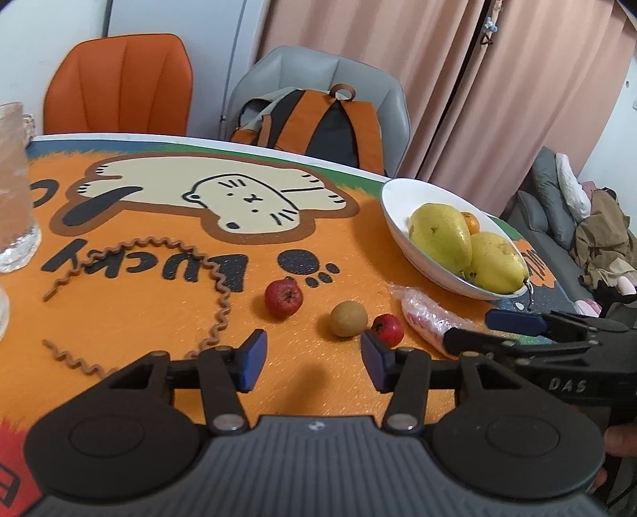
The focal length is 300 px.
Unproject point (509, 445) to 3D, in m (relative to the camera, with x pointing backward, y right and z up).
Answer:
(-0.044, 0.041, -0.038)

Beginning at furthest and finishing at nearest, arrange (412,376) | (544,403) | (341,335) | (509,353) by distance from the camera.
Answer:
(341,335) > (509,353) > (412,376) > (544,403)

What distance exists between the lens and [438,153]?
1.470 meters

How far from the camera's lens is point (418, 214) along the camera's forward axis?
0.911 feet

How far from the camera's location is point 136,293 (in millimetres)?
184

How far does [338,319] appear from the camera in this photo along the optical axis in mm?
199

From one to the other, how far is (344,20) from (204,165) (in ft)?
4.085

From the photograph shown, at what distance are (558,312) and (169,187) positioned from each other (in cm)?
39.7

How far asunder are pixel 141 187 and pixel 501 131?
184.6 cm

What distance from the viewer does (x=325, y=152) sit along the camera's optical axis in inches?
24.21

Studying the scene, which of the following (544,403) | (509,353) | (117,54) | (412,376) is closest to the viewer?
(544,403)

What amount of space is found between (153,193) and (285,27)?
1.258 meters

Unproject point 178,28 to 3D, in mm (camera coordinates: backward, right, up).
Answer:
(-636, -433, 751)

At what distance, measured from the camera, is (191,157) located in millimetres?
344

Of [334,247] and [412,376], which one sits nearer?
[412,376]

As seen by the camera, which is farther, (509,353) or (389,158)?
(389,158)

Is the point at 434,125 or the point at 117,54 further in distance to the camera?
the point at 434,125

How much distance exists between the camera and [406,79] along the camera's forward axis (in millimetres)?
1217

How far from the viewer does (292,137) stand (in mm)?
598

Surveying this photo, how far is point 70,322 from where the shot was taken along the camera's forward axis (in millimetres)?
148

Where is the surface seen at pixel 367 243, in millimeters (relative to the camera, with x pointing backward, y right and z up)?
(-303, 54, 23)

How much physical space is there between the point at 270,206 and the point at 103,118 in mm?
789

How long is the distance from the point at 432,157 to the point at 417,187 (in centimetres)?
133.9
